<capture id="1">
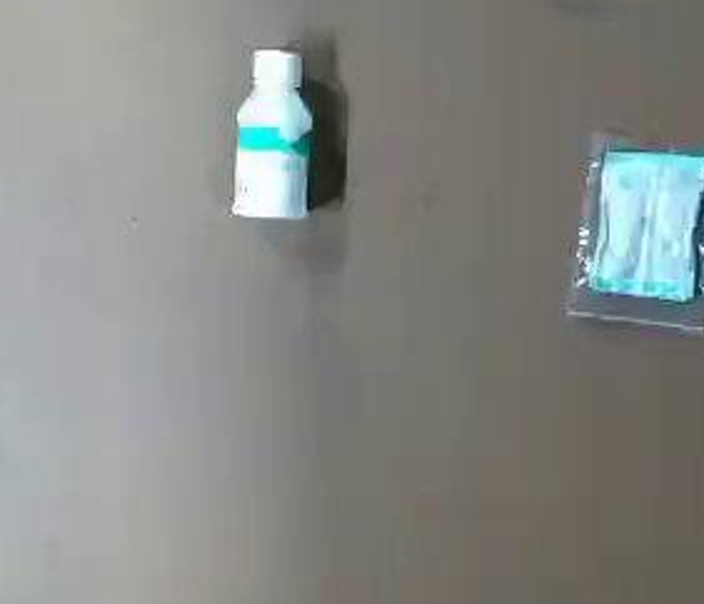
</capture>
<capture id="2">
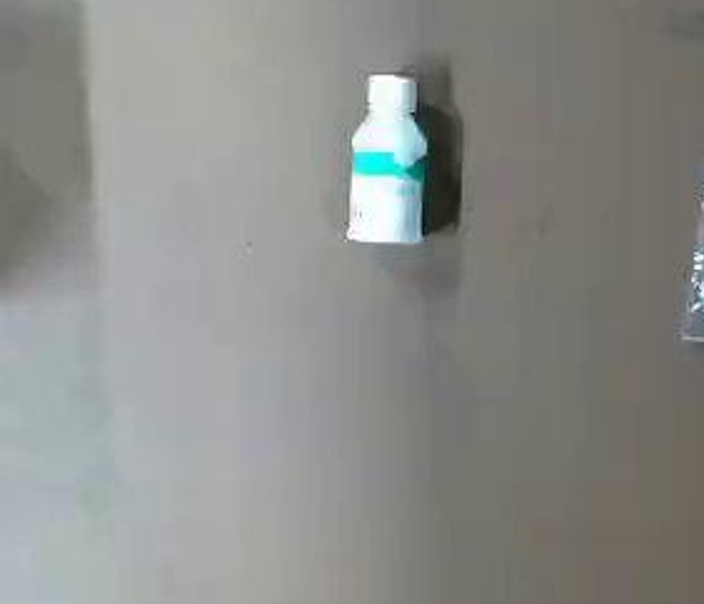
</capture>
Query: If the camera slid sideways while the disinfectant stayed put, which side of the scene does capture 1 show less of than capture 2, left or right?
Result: Left
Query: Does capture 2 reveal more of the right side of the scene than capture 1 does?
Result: No
